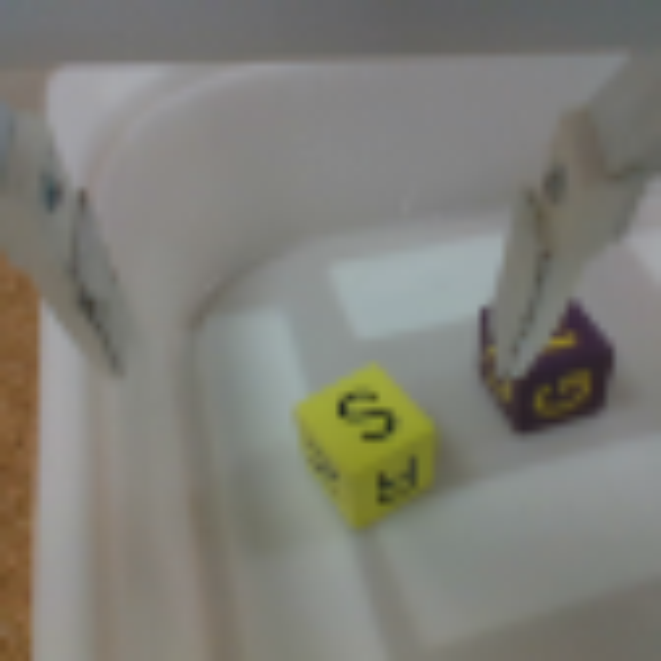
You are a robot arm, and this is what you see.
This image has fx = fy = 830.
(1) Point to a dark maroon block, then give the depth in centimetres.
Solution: (x=546, y=381), 28.8 centimetres
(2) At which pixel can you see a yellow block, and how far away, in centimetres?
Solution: (x=373, y=444), 26.6 centimetres
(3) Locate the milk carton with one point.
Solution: can't see any milk carton
